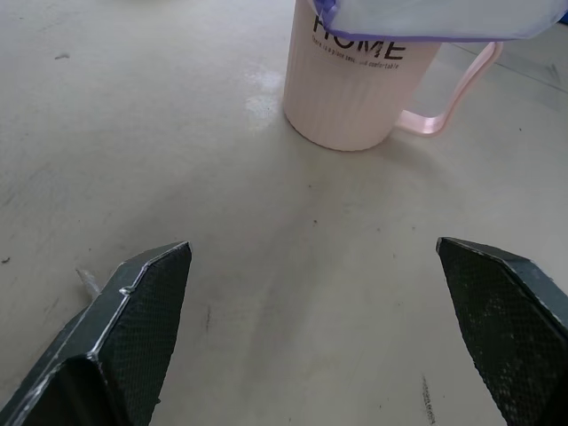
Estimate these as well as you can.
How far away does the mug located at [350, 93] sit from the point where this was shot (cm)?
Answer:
16.5 cm
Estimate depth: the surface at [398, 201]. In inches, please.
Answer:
7.0 in
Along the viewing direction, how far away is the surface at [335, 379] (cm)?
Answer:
12.8 cm
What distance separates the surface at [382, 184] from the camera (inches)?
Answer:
7.2 in
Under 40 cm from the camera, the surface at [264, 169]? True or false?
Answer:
true
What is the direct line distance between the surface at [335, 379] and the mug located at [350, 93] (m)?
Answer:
0.124 m
